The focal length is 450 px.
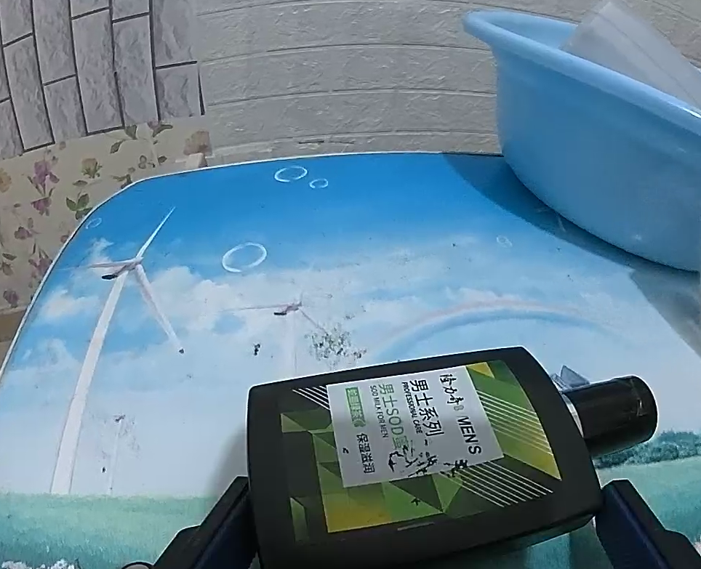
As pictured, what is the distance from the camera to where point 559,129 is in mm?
183

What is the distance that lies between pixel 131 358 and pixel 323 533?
114 mm

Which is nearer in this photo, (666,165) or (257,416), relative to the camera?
(257,416)

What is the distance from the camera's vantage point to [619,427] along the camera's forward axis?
108 mm

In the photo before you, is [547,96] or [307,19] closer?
[547,96]

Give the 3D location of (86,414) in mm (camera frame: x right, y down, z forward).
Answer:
(-103, 43, 144)

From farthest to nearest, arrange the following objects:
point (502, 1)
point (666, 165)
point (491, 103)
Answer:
point (491, 103), point (502, 1), point (666, 165)

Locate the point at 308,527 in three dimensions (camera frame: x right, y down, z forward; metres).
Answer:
(-0.011, 0.054, 0.090)

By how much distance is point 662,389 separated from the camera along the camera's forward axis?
0.460 feet

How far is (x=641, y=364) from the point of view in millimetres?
150

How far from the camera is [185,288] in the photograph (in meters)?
0.193

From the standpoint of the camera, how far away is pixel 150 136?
0.672 metres

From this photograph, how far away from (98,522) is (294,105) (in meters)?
0.654

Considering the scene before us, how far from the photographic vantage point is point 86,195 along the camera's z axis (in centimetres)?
72.4

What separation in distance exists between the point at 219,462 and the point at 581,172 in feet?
0.631

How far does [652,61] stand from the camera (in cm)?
12.7

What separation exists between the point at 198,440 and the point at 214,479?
1.6cm

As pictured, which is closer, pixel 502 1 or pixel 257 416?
pixel 257 416

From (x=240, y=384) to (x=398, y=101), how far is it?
0.619 m

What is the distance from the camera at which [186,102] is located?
640 millimetres

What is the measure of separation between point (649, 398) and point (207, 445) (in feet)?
0.466

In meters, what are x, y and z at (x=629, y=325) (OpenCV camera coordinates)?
(0.121, 0.014, 0.167)

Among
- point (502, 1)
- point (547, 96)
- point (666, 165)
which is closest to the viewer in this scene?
point (666, 165)
